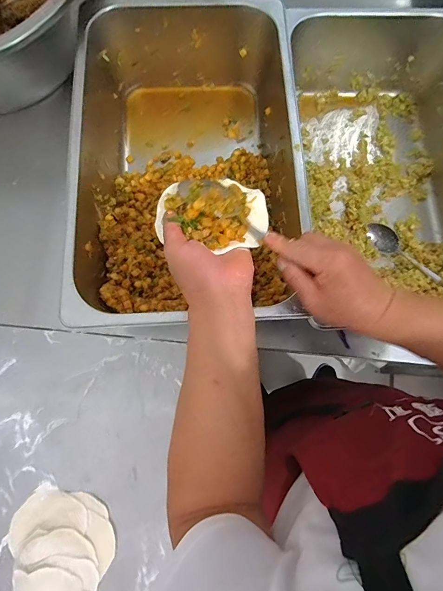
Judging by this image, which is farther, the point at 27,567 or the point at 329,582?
the point at 27,567

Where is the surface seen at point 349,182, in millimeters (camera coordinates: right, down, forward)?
(239, -211, 627)

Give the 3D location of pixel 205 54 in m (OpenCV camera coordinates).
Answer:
(-0.028, -0.442, 0.618)

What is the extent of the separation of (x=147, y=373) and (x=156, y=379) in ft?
0.06

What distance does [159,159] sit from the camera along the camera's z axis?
2.064 ft

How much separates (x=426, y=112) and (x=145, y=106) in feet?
1.76

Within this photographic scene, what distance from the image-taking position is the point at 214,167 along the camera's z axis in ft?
2.00

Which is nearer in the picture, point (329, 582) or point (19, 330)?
point (329, 582)

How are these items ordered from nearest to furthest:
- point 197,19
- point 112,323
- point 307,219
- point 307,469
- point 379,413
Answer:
point 307,469
point 379,413
point 112,323
point 307,219
point 197,19

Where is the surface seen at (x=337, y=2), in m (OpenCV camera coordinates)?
(0.271, -0.688, 0.785)

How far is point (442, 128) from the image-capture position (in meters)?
0.60

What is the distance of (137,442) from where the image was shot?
55.6cm

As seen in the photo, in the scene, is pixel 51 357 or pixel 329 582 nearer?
pixel 329 582

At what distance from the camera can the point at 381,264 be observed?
59.2 centimetres

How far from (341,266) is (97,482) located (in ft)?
1.64

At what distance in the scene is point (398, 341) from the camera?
336 mm

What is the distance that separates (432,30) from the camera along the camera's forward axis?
0.56m

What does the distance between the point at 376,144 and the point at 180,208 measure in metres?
0.49

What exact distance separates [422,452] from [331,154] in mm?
554

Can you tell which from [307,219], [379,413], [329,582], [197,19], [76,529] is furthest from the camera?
[197,19]

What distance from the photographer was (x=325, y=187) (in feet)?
1.95

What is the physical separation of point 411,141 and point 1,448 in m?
0.91

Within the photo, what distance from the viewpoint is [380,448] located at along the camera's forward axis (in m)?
0.28
